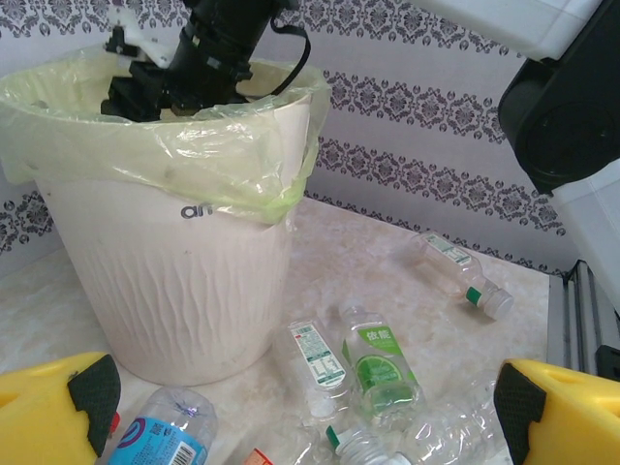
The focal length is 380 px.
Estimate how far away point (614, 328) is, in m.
0.53
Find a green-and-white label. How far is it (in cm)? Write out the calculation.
Position in the image: (325, 368)
Opposite edges: (302, 326), (335, 385)
Span in the image = √((335 - 302)² + (385 - 326)²) = 68 px
Physical span ≈ 7.3 cm
Distance from the camera = focal length × physical span / span in the image = 380 × 7.3 / 68 = 40.8 cm
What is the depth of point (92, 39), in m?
0.55
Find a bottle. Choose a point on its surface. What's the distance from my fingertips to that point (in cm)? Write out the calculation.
Where the fingertips would meet: at (306, 374), depth ≈ 9.4 cm
Bottle: at (172, 431), depth ≈ 30.3 cm
Ahead = object depth - fingertip depth = 30.3 - 9.4 = 20.9 cm
Right of the fingertips ≈ -10.6 cm
Down from the fingertips ≈ 12.3 cm
Distance = √(ahead² + right² + down²) = √(20.9² + (-10.6)² + 12.3²) = 26.5 cm
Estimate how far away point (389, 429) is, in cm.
38.0
